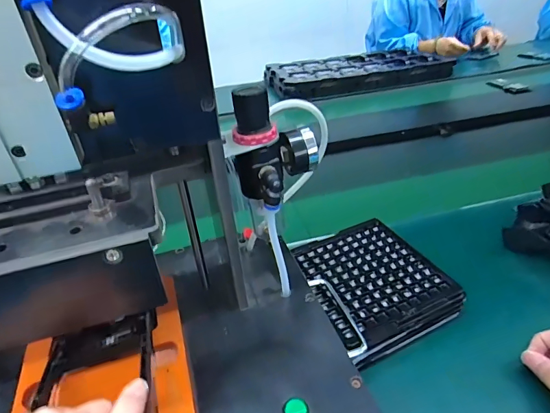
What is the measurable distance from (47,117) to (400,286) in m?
0.39

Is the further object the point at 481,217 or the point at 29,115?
the point at 481,217

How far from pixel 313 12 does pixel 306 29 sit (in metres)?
0.12

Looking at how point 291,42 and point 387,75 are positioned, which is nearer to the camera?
point 387,75

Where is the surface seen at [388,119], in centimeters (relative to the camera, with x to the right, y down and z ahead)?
(44.8, -34.5, 153.6)

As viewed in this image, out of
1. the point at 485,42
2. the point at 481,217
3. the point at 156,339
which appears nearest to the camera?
the point at 156,339

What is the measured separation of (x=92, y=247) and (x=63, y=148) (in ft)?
0.19

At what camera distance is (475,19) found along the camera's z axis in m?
1.55

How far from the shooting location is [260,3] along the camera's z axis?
256.1 cm

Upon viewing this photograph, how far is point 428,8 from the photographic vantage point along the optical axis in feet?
4.98

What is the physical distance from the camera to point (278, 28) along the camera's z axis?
2649mm

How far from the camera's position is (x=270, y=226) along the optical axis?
0.32m

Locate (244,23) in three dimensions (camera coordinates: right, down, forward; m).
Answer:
(-0.210, -1.257, 2.676)

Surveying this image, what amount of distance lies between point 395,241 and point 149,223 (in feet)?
1.24

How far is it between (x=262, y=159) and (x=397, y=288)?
0.792ft

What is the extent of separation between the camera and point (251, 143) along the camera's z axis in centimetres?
29.7

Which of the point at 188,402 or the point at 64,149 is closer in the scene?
the point at 64,149

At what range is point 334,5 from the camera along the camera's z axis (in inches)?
96.00

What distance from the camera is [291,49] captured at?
2713 mm

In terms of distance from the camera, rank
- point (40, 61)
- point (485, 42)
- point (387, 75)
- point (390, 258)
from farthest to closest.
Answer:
point (485, 42) → point (387, 75) → point (390, 258) → point (40, 61)

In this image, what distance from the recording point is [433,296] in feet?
1.42

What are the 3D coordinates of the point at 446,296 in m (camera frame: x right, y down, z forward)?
(0.190, 0.100, 0.433)

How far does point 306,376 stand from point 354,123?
4.681ft
